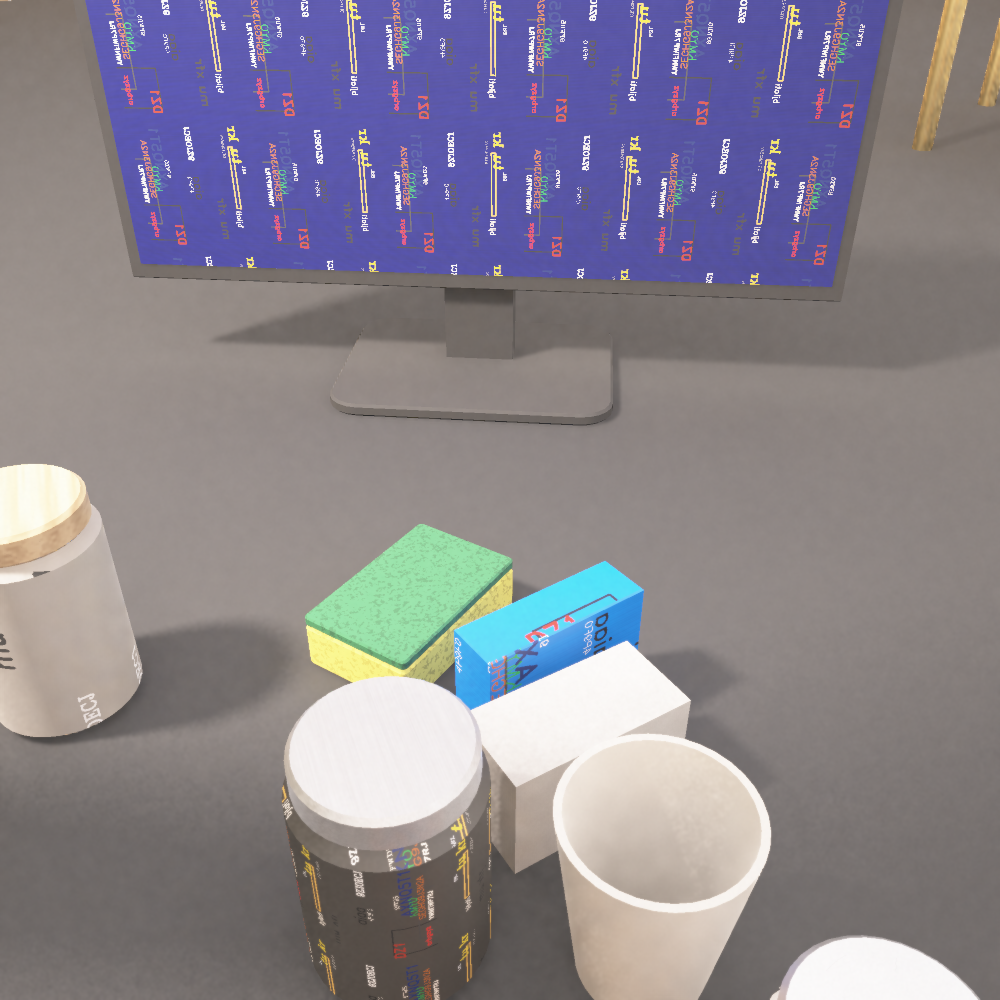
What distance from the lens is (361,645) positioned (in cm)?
47.6

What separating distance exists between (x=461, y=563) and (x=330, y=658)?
87 millimetres

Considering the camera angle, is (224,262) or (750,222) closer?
(750,222)

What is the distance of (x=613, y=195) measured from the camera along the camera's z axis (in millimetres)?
707

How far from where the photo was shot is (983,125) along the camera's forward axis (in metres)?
1.545

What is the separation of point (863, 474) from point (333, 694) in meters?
0.459

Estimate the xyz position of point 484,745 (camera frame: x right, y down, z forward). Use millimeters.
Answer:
(-6, 100, 392)

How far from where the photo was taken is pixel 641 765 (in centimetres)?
36.1

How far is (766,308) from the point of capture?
3.001 ft

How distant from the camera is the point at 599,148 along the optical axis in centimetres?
68.9

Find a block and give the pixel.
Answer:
(560, 732)

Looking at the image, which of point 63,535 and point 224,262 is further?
point 224,262

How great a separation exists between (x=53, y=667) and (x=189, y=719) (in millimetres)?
70

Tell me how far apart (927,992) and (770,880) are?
0.144 metres

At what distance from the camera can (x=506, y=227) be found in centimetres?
72.7

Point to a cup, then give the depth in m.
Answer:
[657,851], 0.378 m

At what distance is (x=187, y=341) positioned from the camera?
2.793 feet

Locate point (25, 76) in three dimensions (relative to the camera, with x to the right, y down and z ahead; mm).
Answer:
(-928, -829, 1889)

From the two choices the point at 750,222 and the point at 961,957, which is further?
the point at 750,222
